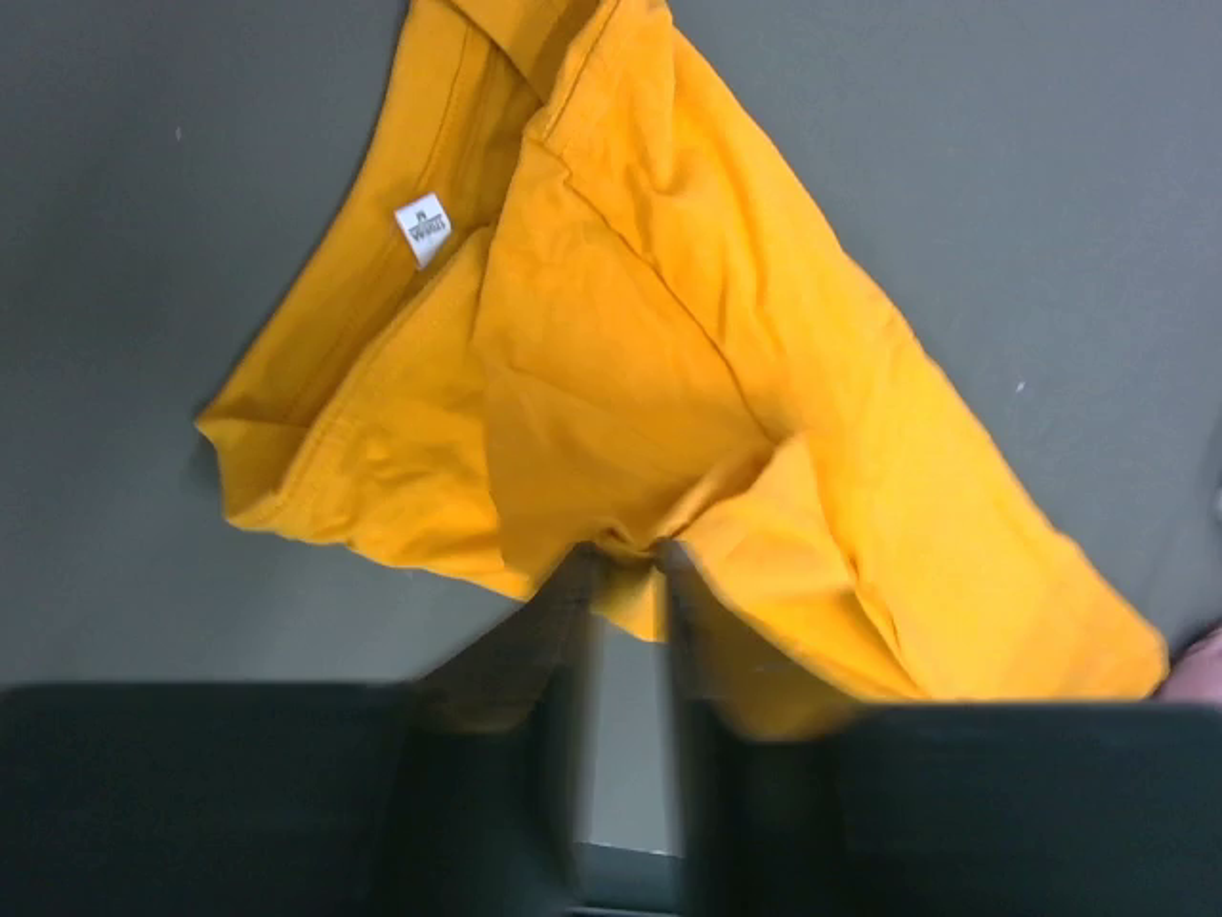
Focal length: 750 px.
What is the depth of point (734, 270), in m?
0.25
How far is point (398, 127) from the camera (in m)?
0.21
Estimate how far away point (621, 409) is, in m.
0.24
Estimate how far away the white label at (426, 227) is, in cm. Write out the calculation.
True size: about 1.4 cm
Edge pixels: (414, 203), (437, 249)
Apparent size = sqrt((437 - 414)^2 + (249 - 203)^2) = 51 px
Depth = focal length * true size / apparent size = 750 * 1.4 / 51 = 20.6 cm
